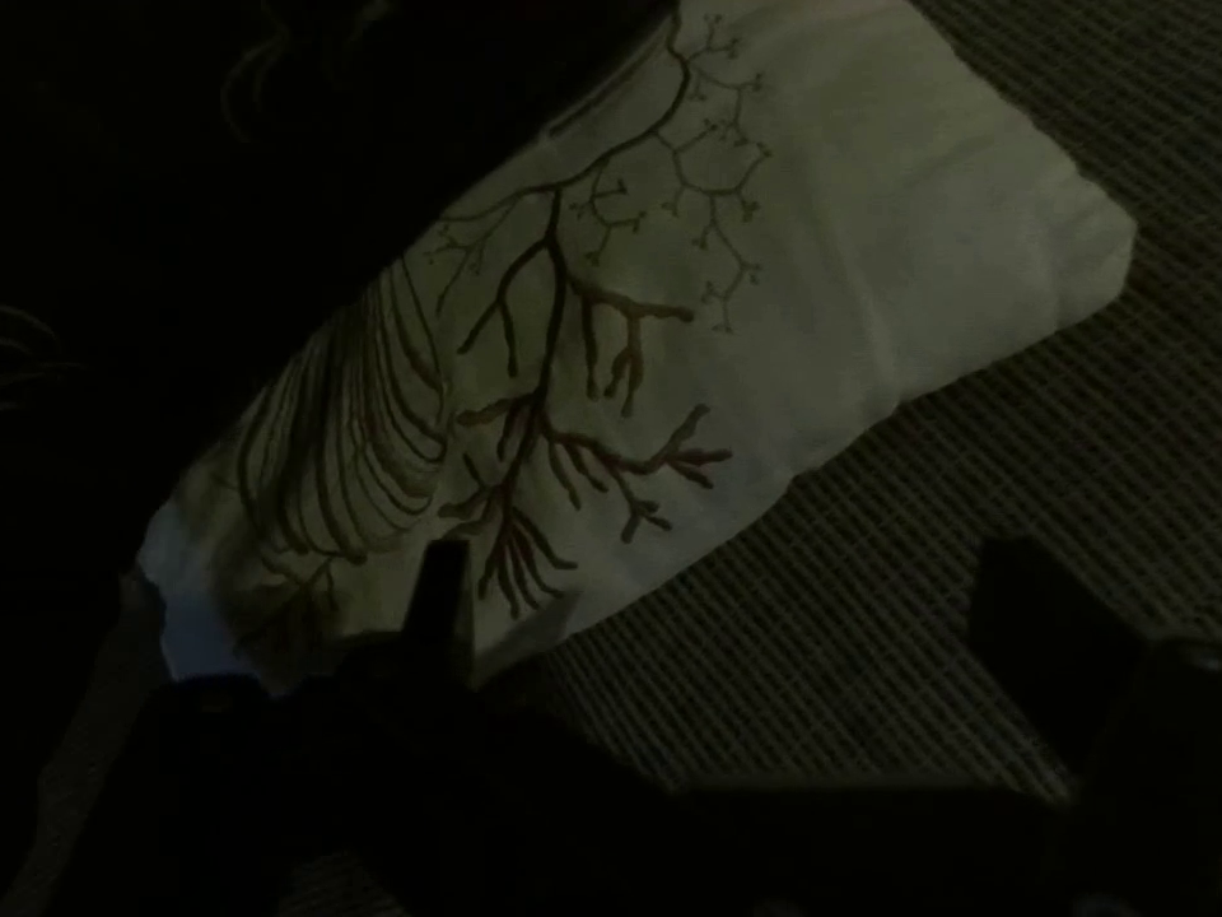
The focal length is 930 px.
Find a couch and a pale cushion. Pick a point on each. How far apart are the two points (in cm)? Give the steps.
Couch: pixel (1130, 420), depth ≈ 28.1 cm
Pale cushion: pixel (812, 255), depth ≈ 26.8 cm
Offset in the image plane ≈ 11.0 cm
Depth offset = 28.1 - 26.8 = 1.3 cm
Distance = √(offset in the image plane² + depth offset²) = √(11.0² + 1.3²) = 11.1 cm
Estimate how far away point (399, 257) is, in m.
0.323
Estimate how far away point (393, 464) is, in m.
0.325
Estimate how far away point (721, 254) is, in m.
0.274
